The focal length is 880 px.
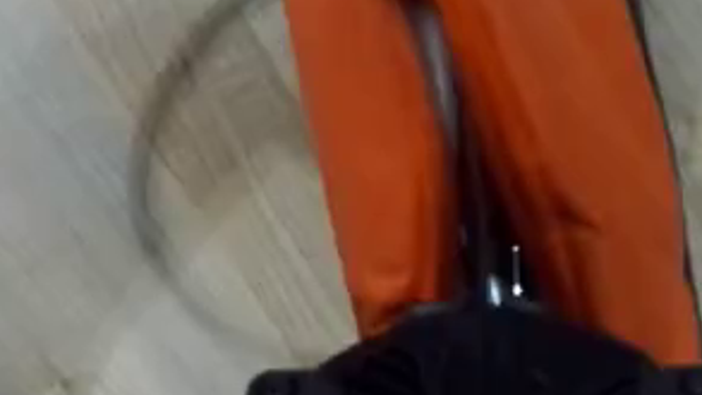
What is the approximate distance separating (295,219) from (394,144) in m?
0.08

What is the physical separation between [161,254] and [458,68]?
12.7 cm

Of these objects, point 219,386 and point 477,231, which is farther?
point 219,386

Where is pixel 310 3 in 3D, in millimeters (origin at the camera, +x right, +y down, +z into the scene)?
(-9, -44, 207)

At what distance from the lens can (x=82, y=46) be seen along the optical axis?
0.890 ft

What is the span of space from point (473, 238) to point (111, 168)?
121 mm

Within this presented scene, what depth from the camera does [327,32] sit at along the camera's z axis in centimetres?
20.5

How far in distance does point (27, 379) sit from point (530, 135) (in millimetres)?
200

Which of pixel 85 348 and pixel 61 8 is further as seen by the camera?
pixel 85 348

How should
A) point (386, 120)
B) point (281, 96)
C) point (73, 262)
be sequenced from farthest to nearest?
1. point (73, 262)
2. point (281, 96)
3. point (386, 120)

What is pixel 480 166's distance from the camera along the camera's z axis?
0.708 feet

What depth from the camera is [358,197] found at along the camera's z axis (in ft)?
0.70

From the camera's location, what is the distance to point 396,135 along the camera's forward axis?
0.20 metres

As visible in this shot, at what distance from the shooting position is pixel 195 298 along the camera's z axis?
29.0 centimetres

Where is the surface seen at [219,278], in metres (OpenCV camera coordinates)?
(-0.041, 0.026, 0.287)

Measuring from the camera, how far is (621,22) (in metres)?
0.20

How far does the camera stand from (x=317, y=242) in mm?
279

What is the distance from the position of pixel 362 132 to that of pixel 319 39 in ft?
0.08

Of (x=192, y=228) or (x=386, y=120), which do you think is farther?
(x=192, y=228)

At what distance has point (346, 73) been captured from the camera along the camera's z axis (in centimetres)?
20.2

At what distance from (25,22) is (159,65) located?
3.9cm

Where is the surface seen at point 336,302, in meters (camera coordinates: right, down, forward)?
(-0.004, 0.034, 0.283)

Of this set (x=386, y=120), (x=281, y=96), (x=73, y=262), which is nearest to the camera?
(x=386, y=120)
